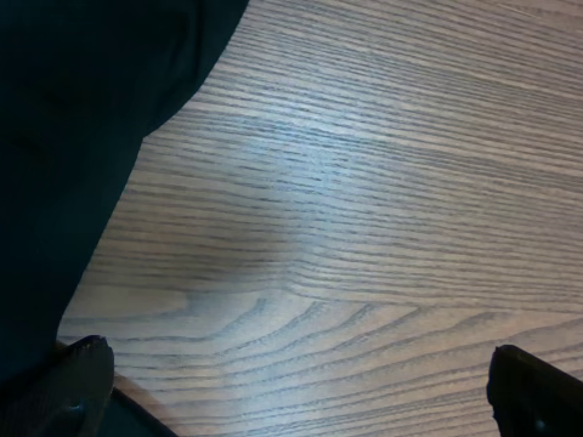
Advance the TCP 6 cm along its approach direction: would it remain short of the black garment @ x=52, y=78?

Yes.

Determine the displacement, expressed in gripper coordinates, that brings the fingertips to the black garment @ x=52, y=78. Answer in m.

You'd move 0.100 m left, 0.054 m up and 0.094 m forward.

